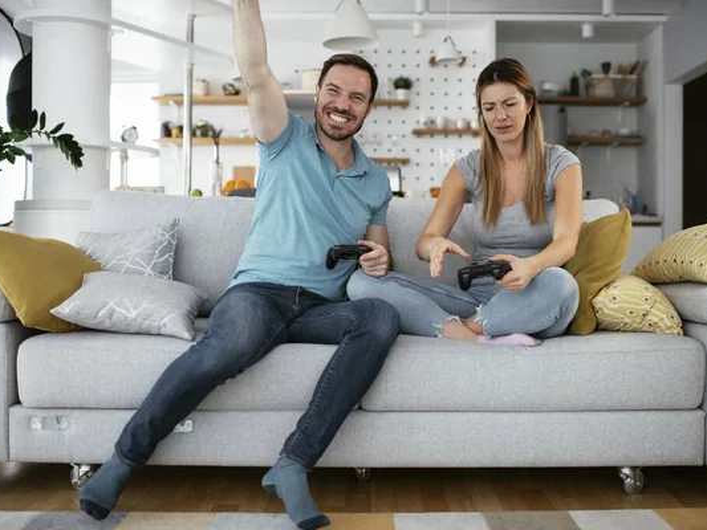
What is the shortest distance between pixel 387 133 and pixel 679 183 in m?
2.64

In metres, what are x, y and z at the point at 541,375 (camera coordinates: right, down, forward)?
(0.47, 0.28, 1.81)

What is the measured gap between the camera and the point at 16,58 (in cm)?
657

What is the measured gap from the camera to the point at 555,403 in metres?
1.82

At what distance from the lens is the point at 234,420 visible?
183 cm

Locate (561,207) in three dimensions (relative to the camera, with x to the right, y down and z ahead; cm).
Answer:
(60, -17, 208)

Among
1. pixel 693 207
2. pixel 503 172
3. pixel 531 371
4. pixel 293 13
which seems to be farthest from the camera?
pixel 693 207

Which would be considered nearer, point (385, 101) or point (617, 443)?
point (617, 443)

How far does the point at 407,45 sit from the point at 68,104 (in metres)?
3.67

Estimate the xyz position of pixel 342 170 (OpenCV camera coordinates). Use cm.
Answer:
(-3, -27, 208)

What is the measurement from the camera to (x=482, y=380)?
1.81 meters

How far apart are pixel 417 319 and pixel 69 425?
937 millimetres

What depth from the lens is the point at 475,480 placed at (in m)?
2.00

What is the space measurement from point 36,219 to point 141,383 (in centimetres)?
234

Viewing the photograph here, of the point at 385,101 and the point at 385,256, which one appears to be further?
the point at 385,101

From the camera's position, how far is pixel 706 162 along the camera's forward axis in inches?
391

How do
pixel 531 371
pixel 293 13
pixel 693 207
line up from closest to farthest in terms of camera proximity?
pixel 531 371
pixel 293 13
pixel 693 207

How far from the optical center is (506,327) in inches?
75.0

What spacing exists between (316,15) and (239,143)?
4.50ft

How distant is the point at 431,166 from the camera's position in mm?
6751

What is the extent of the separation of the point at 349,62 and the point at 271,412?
1002 millimetres

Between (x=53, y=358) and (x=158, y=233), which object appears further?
(x=158, y=233)

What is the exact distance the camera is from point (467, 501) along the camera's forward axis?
5.95ft
